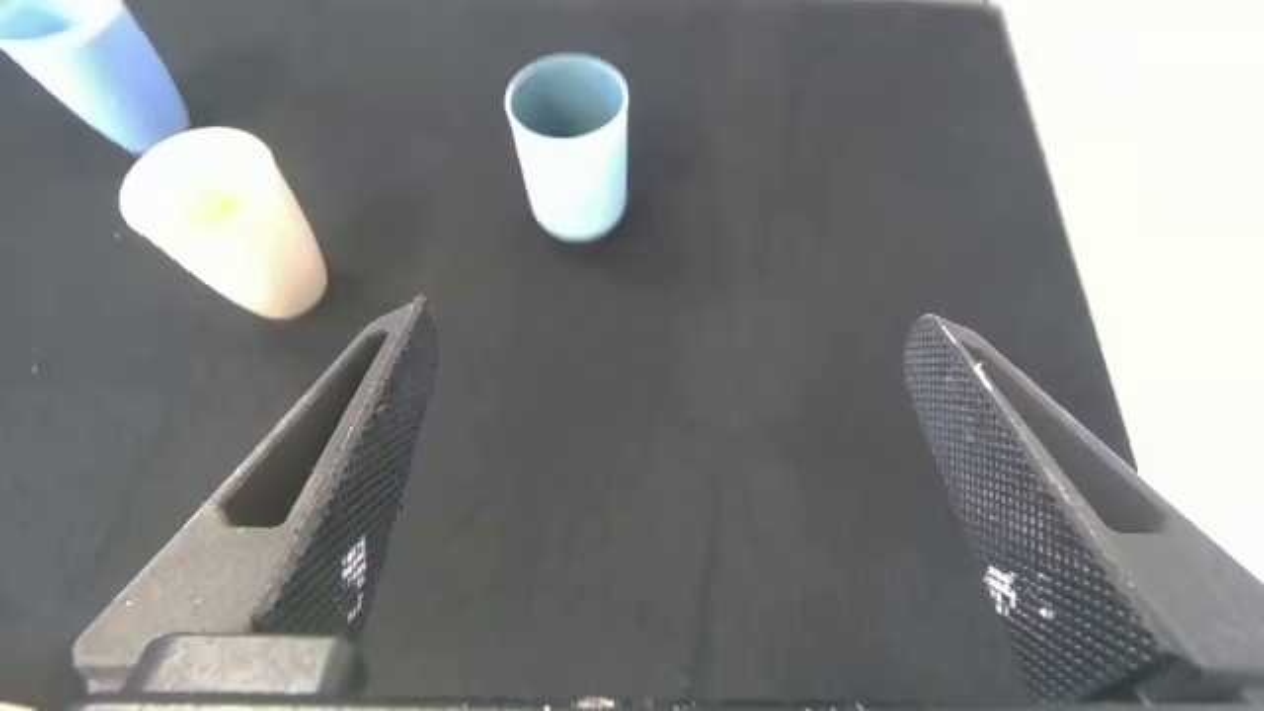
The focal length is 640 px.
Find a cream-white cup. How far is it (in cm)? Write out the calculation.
Position in the image: (226, 218)
Opposite edges: (193, 274), (277, 166)
Size in the image = √((277 − 193)² + (274 − 166)²) = 137 px
Physical size ≈ 8.1 cm
Depth = focal length × physical size ÷ size in the image = 640 × 8.1 ÷ 137 = 37.8 cm
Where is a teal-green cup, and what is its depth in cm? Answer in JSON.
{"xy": [569, 147], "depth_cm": 35.8}
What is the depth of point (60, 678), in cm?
31.5
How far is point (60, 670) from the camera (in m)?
0.317
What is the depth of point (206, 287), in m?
0.440
